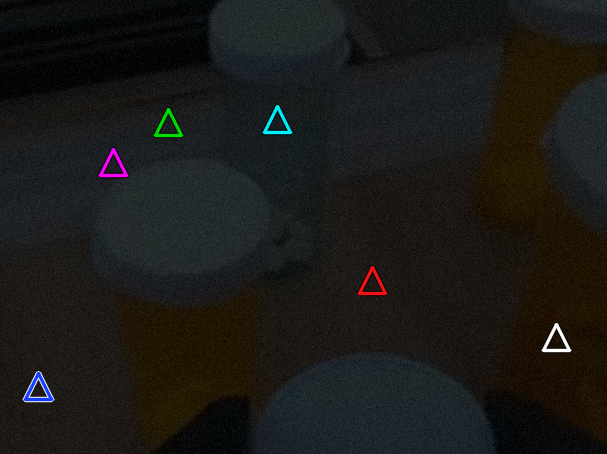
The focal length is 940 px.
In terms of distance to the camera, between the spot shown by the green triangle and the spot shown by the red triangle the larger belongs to the spot shown by the green triangle.
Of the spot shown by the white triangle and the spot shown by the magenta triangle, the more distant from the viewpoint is the spot shown by the magenta triangle.
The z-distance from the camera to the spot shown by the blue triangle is 19 cm.
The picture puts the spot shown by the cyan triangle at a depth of 19 cm.
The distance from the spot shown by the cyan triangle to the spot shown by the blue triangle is 7 cm.
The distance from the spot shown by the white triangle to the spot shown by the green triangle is 13 cm.
